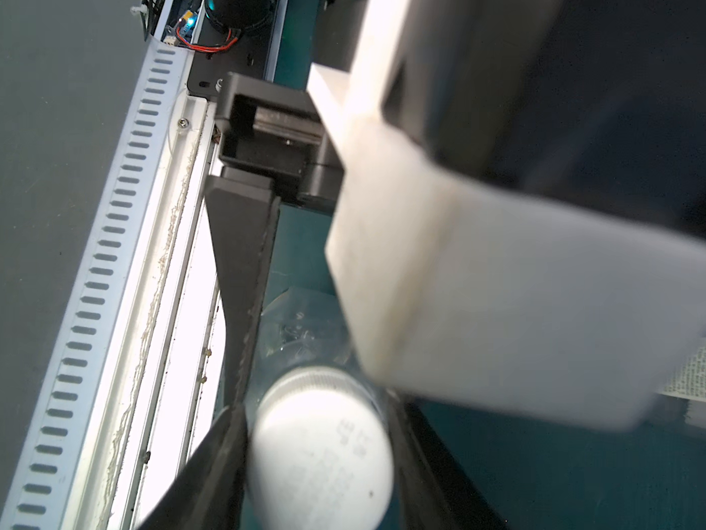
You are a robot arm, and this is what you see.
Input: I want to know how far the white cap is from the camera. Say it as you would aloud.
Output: Nine centimetres
